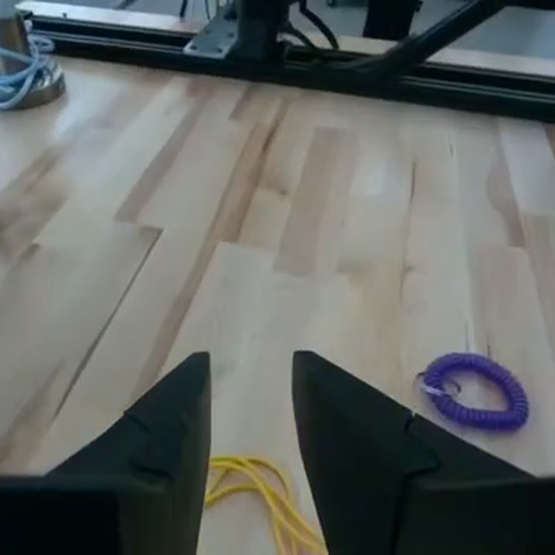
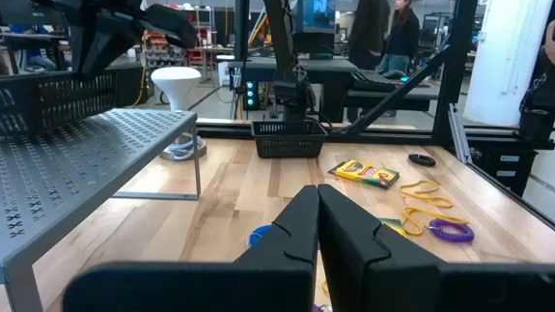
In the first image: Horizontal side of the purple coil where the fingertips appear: left
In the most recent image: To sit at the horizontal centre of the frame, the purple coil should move left.
